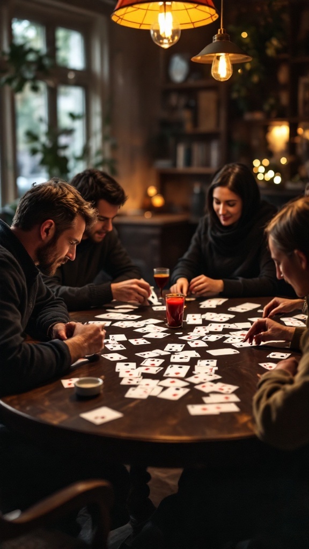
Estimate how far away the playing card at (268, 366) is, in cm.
176.2
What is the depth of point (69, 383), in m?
1.64
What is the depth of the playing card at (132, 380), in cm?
165.2
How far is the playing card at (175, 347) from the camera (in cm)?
196.6
